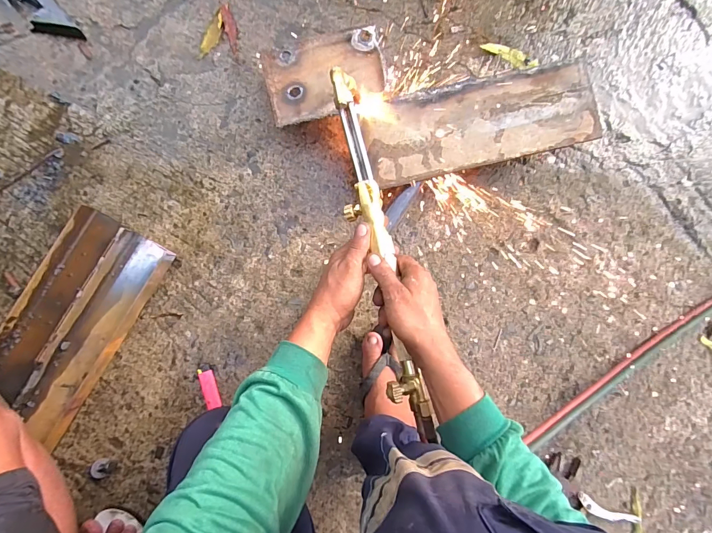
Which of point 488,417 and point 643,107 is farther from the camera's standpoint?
point 643,107

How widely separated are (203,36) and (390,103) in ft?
1.234

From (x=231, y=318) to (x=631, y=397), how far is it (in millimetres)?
756

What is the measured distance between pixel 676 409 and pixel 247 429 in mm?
836

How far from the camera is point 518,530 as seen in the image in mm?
194

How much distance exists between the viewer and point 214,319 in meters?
0.611

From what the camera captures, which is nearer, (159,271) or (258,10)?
(159,271)

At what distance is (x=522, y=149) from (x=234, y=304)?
21.00 inches

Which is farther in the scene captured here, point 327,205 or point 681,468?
point 681,468

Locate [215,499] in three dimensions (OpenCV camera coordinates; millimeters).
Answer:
(-117, 193, 299)

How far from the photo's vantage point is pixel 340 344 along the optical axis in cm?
61.0

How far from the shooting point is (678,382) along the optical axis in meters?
0.715

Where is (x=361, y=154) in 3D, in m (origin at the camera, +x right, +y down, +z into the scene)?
(0.007, -0.145, 0.481)

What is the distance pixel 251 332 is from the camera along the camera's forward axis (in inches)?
23.97

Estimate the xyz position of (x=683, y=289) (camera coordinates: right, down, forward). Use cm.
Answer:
(62.1, 4.4, 70.0)

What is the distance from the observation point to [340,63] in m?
0.605

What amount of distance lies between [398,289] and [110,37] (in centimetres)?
71.4

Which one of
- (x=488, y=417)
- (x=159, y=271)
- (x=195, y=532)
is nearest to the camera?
(x=195, y=532)

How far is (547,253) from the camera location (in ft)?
2.120

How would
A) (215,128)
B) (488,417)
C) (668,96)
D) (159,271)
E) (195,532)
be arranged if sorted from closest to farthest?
(195,532), (488,417), (159,271), (215,128), (668,96)

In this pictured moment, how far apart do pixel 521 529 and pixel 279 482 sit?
21.7 cm

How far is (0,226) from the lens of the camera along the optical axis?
2.062ft

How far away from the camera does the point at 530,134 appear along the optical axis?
1.948 ft
